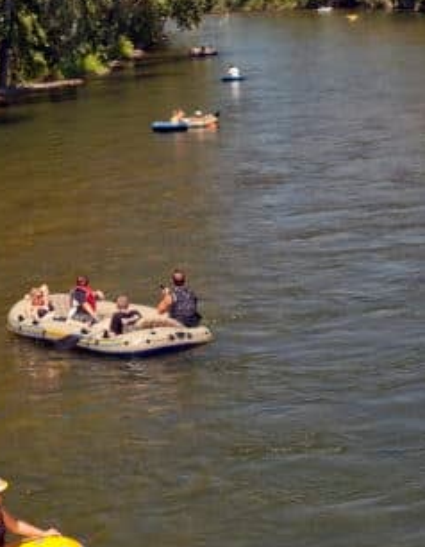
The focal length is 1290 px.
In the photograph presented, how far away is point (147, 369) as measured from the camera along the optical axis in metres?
22.3

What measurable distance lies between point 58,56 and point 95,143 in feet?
84.7

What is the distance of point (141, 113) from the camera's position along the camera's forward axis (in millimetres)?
58053

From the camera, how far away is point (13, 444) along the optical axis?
19.3m

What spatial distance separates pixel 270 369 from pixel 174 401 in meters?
2.07

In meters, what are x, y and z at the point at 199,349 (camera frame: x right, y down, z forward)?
(-0.24, 1.37, 23.21)

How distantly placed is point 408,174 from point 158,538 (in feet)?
83.2

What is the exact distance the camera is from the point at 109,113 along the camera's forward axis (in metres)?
58.5

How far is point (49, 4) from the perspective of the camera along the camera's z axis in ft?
227

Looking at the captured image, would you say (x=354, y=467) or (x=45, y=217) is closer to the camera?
(x=354, y=467)

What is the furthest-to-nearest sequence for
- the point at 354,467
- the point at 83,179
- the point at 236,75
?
the point at 236,75
the point at 83,179
the point at 354,467

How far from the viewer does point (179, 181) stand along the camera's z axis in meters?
40.9

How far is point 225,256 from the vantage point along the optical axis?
30.5 m

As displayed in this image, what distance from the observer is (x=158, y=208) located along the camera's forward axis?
36.8 meters

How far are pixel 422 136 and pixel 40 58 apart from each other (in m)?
31.1

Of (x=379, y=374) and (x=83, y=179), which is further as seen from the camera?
(x=83, y=179)

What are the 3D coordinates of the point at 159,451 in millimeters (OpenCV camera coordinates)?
(-766, 2589, 18694)

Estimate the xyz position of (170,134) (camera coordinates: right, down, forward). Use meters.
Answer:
(-1.66, -5.46, 50.88)

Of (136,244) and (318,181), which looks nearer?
(136,244)

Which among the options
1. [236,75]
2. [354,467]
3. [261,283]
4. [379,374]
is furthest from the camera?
[236,75]

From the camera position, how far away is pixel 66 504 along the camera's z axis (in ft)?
56.0

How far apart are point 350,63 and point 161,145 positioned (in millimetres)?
32363

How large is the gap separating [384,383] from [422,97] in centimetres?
3825
